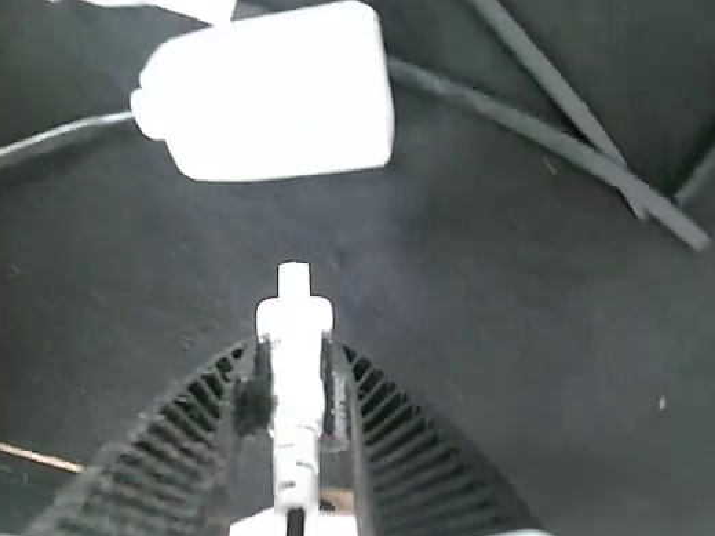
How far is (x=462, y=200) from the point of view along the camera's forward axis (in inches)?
6.42

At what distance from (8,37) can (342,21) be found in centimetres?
7.9

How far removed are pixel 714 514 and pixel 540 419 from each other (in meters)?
0.083

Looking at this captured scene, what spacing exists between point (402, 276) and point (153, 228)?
0.229 feet

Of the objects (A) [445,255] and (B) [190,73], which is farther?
(A) [445,255]

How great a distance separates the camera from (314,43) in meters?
0.126

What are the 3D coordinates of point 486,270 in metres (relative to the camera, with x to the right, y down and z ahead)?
(0.036, 0.001, 0.175)

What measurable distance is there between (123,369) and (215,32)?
112mm

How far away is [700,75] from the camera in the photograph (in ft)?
0.478

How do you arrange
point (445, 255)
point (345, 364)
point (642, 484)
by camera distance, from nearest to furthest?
point (345, 364) < point (445, 255) < point (642, 484)

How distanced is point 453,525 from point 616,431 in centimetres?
14.4

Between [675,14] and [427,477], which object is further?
[675,14]

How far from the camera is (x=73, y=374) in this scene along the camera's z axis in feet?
0.650

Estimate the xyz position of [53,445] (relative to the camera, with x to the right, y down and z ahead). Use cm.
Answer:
(-10.7, 6.3, 21.6)

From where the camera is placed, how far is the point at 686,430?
207 millimetres

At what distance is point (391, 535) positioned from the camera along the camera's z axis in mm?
82

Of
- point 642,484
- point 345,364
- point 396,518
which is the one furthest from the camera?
point 642,484

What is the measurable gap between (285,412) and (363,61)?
72mm

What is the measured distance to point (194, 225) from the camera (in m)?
0.168

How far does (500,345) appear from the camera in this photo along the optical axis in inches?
7.43

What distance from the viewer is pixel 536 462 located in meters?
0.216

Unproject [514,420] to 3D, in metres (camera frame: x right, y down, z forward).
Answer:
(0.051, 0.050, 0.206)

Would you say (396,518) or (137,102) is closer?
(396,518)
